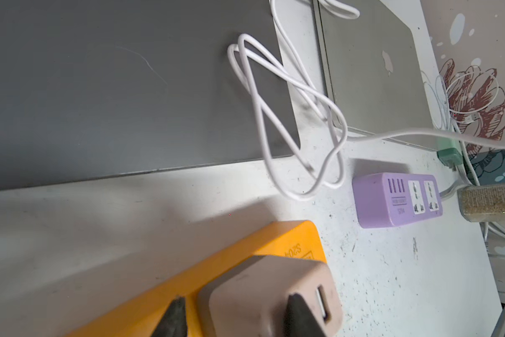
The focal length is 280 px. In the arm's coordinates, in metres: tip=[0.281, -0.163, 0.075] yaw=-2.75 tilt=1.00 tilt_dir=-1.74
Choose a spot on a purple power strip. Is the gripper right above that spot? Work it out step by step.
Purple power strip: pixel (397, 200)
Spot straight below the gripper: (229, 307)
Error right in the picture ≈ 0.233 m
Error up in the picture ≈ 0.059 m
Picture right, in the arm's axes = (cos(yaw), sin(yaw)) = (cos(-2.75), sin(-2.75)) = (-0.924, -0.382)
Picture up, in the arm's axes = (-sin(yaw), cos(yaw)) = (0.382, -0.924)
Move = error right × picture right + error up × picture up = 0.233 × (-0.924, -0.382) + 0.059 × (0.382, -0.924) = (-0.193, -0.144) m
Target = tip + move = (0.281, -0.163) + (-0.193, -0.144) = (0.088, -0.307) m
Distance to move = √((-0.193)² + (-0.144)²) = 0.241 m
Lined up (within 0.02 m)? 0.241 ≥ 0.02, so no
